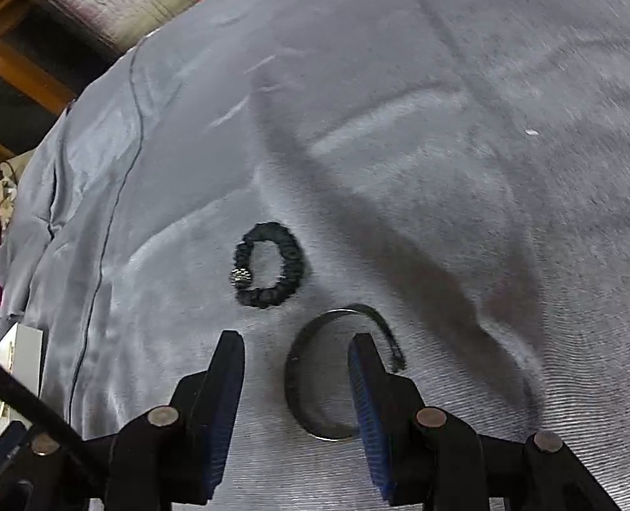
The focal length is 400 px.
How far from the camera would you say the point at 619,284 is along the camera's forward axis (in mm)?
123

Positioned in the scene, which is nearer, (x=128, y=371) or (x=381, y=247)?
(x=381, y=247)

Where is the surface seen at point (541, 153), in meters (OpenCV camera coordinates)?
(0.114, -0.049, 0.169)

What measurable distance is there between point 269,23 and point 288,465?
0.472m

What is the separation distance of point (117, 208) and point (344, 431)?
420 millimetres

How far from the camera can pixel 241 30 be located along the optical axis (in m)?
0.488

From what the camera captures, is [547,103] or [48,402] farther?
[48,402]

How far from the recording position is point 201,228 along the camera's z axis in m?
0.305

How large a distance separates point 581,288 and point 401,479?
117 millimetres

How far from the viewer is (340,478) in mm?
159

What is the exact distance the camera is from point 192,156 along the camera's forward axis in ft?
1.251

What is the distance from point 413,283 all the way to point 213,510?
16.9cm

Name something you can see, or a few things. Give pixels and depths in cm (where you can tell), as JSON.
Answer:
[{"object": "dark open bangle", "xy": [317, 384]}, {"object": "black braided bracelet", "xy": [270, 265]}, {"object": "grey cloth", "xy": [542, 108], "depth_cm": 17.7}]

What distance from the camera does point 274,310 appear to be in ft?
0.733

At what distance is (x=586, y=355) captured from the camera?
0.120 m

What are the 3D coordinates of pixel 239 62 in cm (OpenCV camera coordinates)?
(-8.9, -23.1, 42.6)

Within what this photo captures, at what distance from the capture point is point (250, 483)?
183 mm

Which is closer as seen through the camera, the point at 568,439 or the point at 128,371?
the point at 568,439
